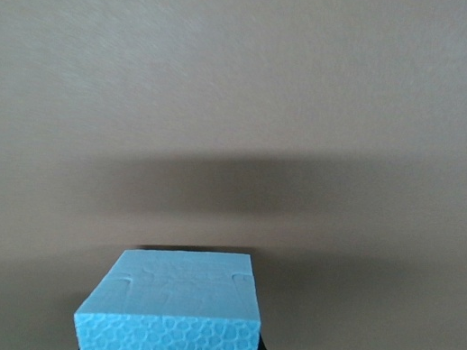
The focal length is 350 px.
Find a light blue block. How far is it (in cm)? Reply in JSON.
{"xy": [169, 326], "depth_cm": 11.0}
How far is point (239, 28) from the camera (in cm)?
15.6
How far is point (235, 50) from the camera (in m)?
0.159
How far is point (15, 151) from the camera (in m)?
0.168
